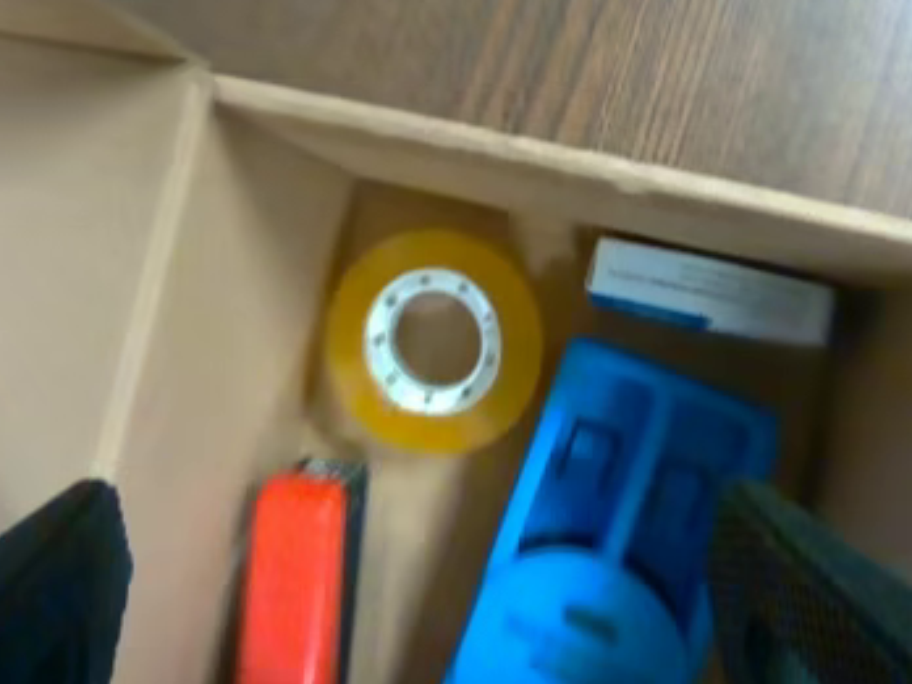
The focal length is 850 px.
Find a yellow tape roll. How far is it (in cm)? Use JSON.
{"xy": [420, 415], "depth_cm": 21.6}
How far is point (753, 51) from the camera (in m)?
0.224
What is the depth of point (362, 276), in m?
0.220
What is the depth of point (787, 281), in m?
0.188
